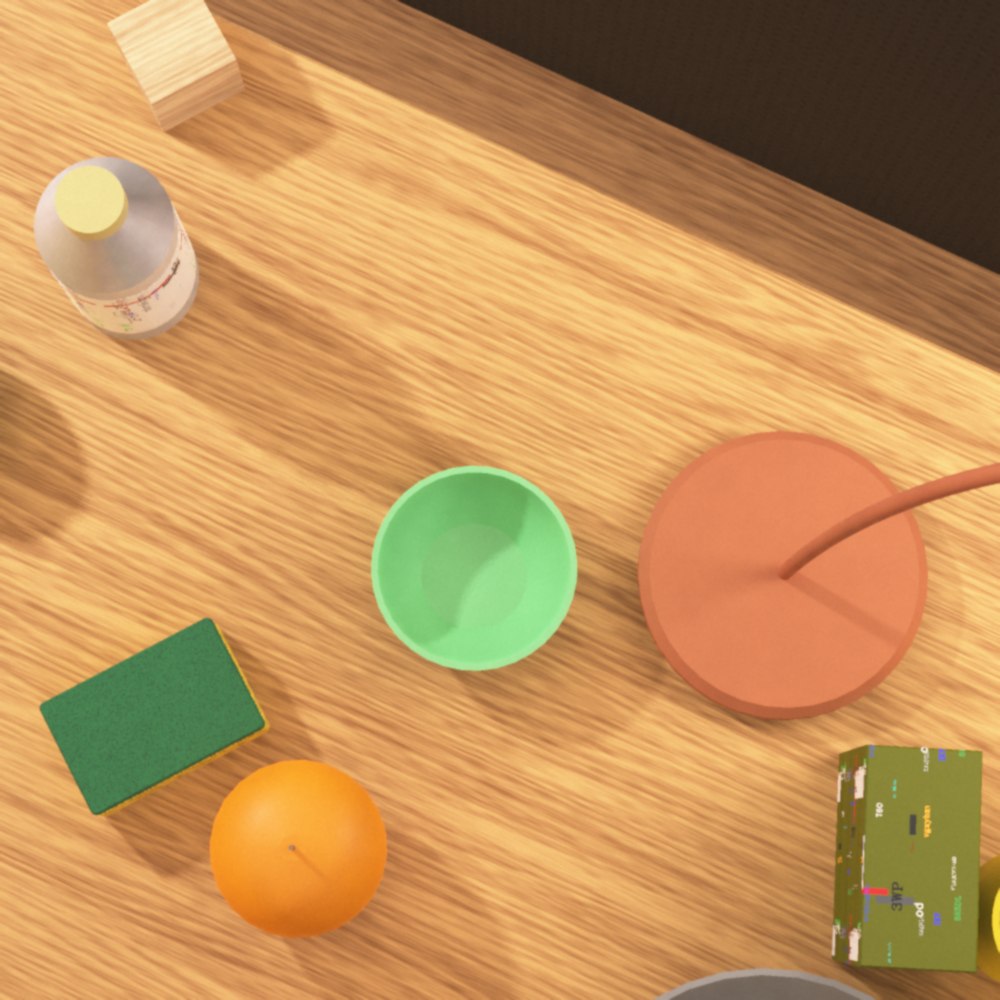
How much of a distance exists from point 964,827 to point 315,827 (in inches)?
11.26

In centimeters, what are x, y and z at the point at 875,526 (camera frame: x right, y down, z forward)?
(17.8, 1.3, 117.3)

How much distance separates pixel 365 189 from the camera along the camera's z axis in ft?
3.983

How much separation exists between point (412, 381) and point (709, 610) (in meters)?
0.182

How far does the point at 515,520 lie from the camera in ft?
3.872

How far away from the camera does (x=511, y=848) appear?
116.7cm

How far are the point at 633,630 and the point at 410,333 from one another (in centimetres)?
18.1

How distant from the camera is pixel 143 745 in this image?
1.141m

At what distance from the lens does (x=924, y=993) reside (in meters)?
1.158

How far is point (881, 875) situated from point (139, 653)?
354 mm

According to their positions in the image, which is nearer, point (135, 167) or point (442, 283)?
point (135, 167)

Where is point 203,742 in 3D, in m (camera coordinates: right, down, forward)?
(-0.137, 0.112, 1.141)

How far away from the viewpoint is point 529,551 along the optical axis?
1.181 metres

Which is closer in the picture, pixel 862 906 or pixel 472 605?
pixel 862 906

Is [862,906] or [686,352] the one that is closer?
[862,906]

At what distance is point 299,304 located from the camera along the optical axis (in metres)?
1.205

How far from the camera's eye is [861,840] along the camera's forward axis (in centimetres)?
109.0

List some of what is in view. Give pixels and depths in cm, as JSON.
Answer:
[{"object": "bowl", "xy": [474, 568], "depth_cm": 118.3}, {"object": "bottle", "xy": [117, 247], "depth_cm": 108.8}]
